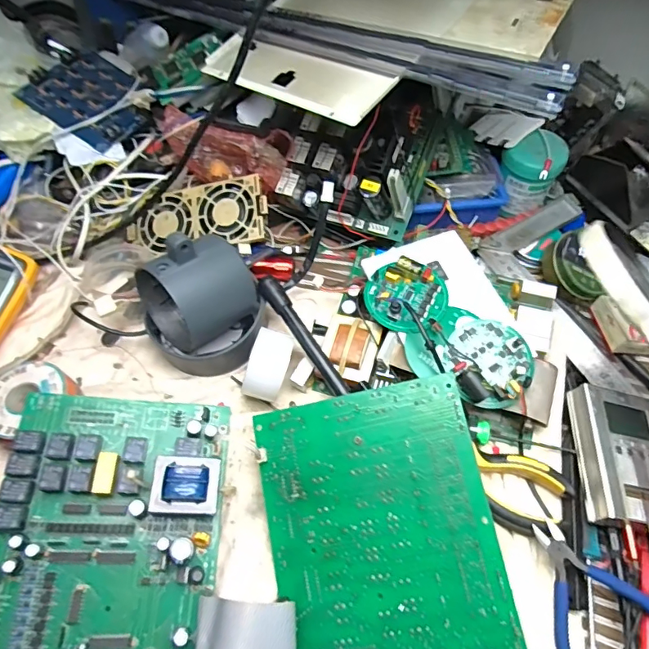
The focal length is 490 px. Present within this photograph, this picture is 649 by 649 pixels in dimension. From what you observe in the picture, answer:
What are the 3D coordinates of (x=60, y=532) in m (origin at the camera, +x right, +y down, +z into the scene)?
(-0.192, 0.151, 0.353)

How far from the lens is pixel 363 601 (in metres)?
0.34

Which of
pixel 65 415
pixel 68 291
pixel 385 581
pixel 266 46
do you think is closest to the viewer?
pixel 385 581

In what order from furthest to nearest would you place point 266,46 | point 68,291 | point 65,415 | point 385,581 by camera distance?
1. point 68,291
2. point 266,46
3. point 65,415
4. point 385,581

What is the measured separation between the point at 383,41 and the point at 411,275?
189mm

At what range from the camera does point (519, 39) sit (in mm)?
366

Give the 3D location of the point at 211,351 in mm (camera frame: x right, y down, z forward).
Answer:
(-101, 24, 433)

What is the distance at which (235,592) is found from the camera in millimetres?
360

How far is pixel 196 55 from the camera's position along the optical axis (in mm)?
482

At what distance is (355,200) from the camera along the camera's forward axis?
0.47 meters

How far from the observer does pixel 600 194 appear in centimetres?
53.2

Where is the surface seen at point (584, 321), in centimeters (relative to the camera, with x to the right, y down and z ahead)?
(25.1, -0.3, 47.1)

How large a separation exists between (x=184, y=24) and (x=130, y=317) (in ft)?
1.04

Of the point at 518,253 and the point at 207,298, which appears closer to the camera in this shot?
the point at 207,298

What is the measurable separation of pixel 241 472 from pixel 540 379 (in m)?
0.26

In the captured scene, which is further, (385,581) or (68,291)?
(68,291)

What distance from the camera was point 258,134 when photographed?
45.5cm

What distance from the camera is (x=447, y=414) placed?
358 millimetres

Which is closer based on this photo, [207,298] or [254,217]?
[207,298]

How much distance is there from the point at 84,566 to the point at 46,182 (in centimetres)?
40.3

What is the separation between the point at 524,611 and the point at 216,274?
34.9 cm

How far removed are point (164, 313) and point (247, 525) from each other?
7.74 inches

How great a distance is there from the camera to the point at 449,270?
44.2cm
